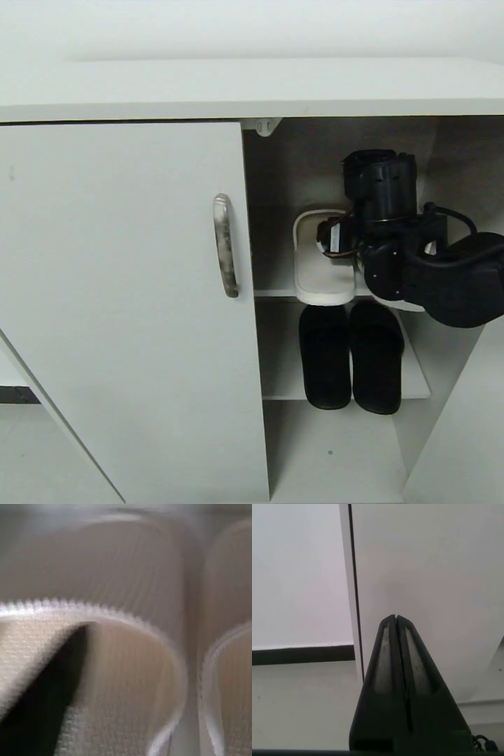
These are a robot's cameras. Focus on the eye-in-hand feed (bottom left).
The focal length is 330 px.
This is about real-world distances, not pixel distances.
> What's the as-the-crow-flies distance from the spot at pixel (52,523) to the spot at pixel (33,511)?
1.7 centimetres.
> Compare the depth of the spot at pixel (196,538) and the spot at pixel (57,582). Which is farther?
The spot at pixel (196,538).
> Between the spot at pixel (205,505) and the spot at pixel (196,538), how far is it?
2.7 centimetres.
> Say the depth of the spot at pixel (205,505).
21.6 centimetres.
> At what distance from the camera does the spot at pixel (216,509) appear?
21.7 centimetres.
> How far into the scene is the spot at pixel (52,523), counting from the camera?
22.4 centimetres.
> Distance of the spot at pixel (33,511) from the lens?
22.9 centimetres.
